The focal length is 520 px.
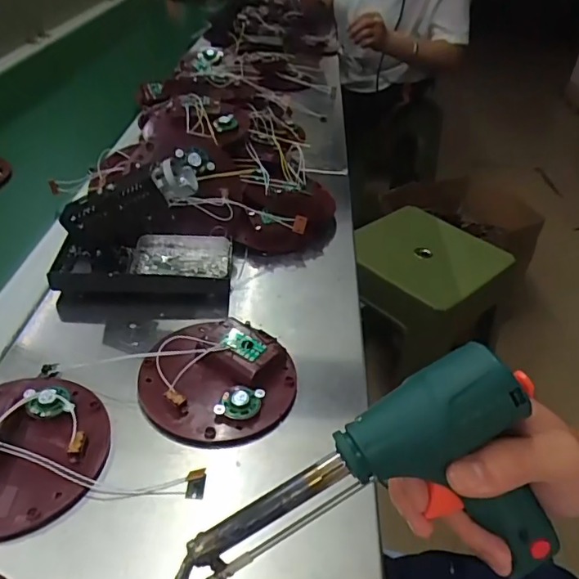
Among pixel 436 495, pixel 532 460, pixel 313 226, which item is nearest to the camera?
pixel 532 460

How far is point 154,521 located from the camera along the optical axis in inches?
12.73

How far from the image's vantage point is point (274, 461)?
36.8 cm

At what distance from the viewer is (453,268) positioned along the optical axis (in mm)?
1338

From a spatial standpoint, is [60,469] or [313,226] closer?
[60,469]

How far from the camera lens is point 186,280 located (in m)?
0.498

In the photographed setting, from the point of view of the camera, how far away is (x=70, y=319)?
1.663 ft

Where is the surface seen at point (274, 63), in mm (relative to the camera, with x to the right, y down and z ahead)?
(-34, -508, 1173)

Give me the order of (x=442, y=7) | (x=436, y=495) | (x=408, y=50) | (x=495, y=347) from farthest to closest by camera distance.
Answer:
(x=495, y=347) > (x=408, y=50) > (x=442, y=7) > (x=436, y=495)

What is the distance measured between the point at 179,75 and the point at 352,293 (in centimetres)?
45.1

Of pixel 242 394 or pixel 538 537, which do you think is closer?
pixel 538 537

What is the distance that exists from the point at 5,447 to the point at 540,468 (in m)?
0.318

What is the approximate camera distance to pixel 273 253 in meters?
0.583

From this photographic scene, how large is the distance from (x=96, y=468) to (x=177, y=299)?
0.196 m

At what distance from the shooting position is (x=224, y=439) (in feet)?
1.237

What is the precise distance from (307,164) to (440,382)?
1.990ft

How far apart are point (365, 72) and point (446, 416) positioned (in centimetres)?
168.8

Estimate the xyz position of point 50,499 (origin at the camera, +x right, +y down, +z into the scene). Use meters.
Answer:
(-0.151, 0.132, 0.330)

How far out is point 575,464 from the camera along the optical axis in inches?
9.65

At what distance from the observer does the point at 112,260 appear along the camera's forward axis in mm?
517

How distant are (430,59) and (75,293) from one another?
4.813ft

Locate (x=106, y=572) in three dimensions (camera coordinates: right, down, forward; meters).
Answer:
(-0.105, 0.163, 0.301)

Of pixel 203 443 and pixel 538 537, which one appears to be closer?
pixel 538 537
